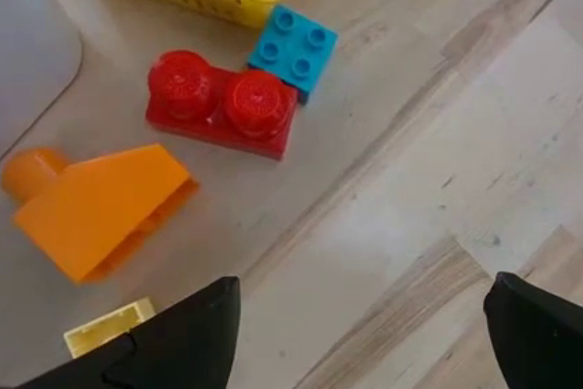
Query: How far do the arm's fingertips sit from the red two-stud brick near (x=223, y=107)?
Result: 4.4 inches
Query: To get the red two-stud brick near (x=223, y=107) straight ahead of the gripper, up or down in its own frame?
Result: up
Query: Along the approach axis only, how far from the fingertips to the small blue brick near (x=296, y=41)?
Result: 4.7 inches
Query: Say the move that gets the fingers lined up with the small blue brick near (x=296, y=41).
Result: 0.9 inches to the left / 2.4 inches up
